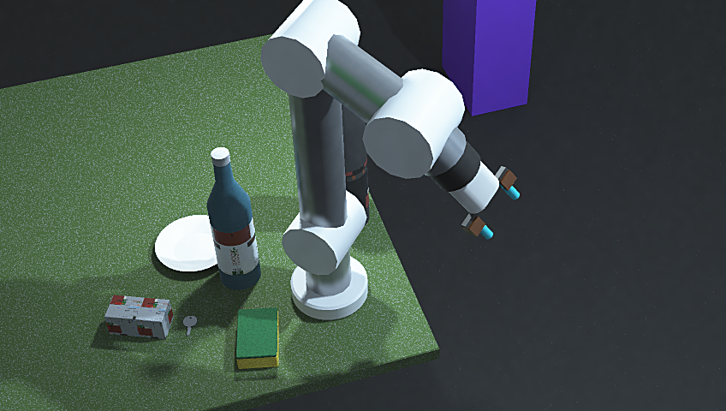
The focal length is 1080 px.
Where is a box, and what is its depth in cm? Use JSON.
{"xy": [139, 317], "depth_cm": 187.8}
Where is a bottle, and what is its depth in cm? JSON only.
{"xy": [232, 227], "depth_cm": 186.7}
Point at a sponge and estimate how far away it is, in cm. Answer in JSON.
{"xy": [258, 338], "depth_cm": 185.4}
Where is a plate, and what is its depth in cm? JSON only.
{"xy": [187, 244], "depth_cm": 206.3}
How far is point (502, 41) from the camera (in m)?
3.189
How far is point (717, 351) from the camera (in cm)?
267.5
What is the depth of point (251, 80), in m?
2.428
